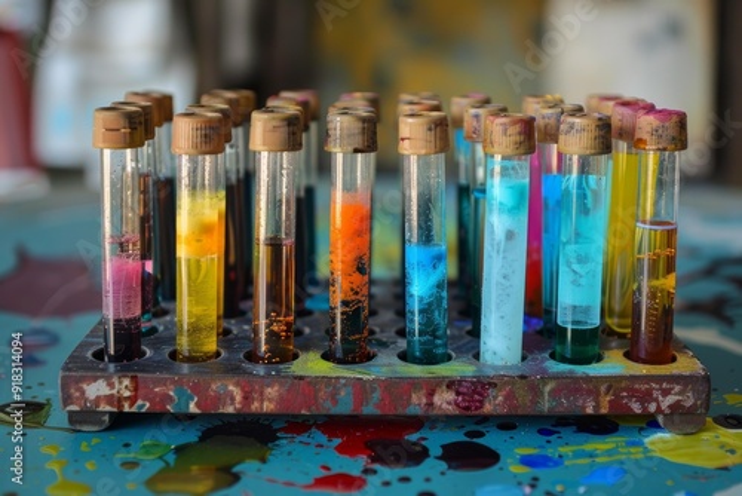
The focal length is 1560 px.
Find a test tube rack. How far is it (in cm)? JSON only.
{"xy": [380, 379], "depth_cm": 62.4}
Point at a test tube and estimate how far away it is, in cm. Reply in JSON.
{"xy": [273, 232], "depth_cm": 63.2}
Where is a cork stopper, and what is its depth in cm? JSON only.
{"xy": [585, 134], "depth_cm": 62.2}
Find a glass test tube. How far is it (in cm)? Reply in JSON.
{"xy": [656, 233], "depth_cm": 63.1}
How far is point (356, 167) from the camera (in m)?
0.63
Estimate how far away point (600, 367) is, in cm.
63.4
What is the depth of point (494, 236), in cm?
62.9
